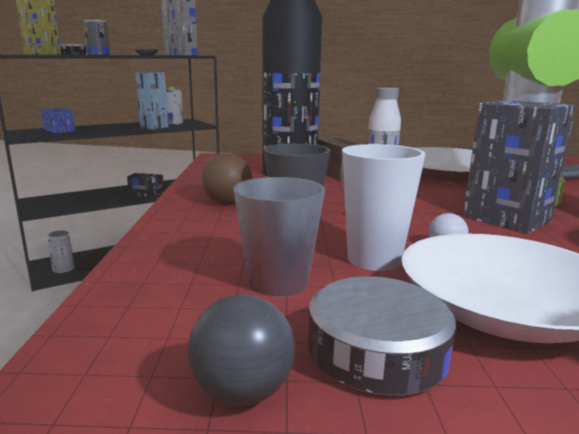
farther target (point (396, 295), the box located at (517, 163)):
the box located at (517, 163)
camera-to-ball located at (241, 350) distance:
22 centimeters
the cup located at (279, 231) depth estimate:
34 centimeters
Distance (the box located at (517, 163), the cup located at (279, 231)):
30 centimeters
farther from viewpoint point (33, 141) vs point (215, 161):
point (33, 141)
